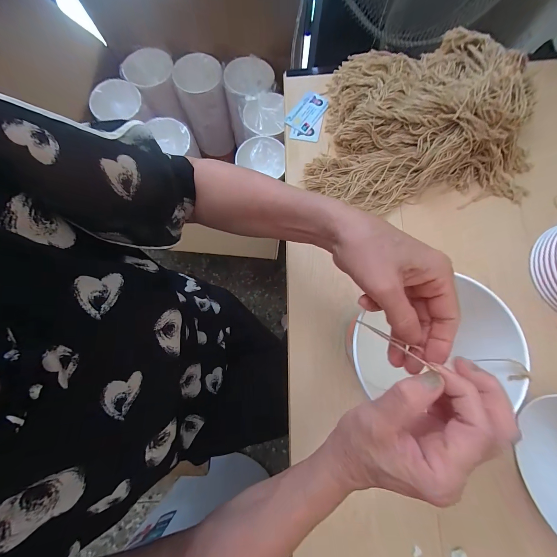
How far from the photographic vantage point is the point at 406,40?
626 mm

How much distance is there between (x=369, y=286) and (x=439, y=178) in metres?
0.356

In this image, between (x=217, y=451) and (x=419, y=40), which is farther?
(x=419, y=40)

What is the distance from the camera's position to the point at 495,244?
405mm

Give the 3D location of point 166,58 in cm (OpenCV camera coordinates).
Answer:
(-40.7, -80.3, 88.4)

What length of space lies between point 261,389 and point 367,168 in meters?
0.471

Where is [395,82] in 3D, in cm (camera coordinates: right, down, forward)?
(19.7, -33.2, 41.1)

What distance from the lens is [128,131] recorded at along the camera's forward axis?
0.815 ft

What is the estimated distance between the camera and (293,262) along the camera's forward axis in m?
0.396

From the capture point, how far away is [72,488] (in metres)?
0.185

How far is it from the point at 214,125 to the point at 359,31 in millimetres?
604

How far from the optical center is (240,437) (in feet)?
1.554

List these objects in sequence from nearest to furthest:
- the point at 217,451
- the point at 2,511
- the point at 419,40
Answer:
the point at 2,511, the point at 217,451, the point at 419,40

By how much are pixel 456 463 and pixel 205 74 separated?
1155mm

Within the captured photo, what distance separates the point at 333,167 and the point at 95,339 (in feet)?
1.427

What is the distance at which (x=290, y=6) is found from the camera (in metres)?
0.710

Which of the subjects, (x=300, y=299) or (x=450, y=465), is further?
(x=300, y=299)

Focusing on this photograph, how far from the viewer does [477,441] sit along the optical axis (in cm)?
15.0

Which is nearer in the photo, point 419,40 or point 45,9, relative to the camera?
point 419,40

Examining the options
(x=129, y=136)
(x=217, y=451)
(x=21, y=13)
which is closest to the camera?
(x=129, y=136)

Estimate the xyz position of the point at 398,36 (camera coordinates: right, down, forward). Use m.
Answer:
(0.311, -0.627, 0.629)

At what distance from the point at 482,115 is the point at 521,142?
4.52 inches

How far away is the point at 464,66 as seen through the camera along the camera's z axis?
0.422m
